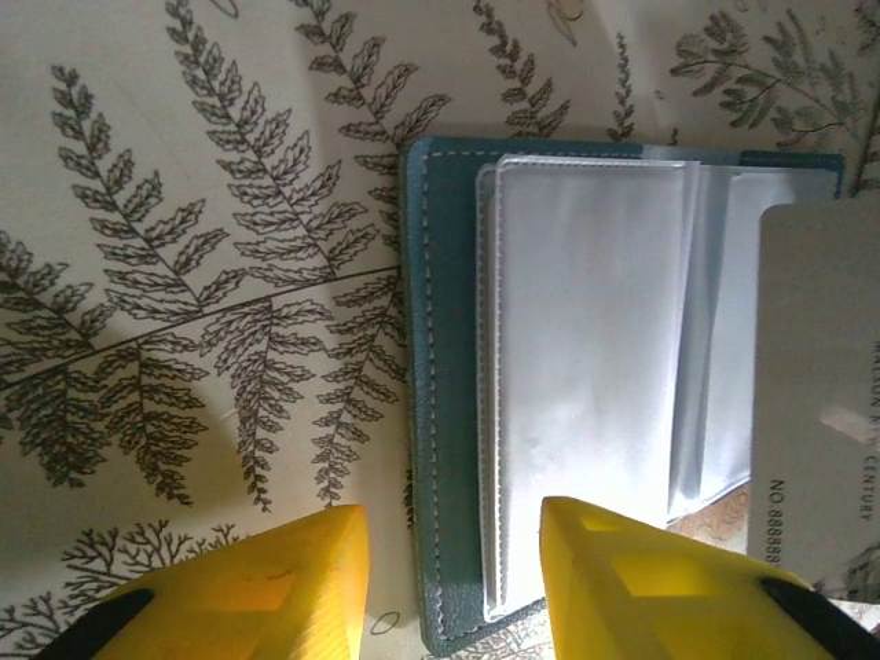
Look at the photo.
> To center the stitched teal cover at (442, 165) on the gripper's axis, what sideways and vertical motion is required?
left 2 millimeters, then up 57 millimeters
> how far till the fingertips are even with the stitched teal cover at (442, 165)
approximately 24 millimeters
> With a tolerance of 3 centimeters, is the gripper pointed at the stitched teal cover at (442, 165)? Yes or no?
no
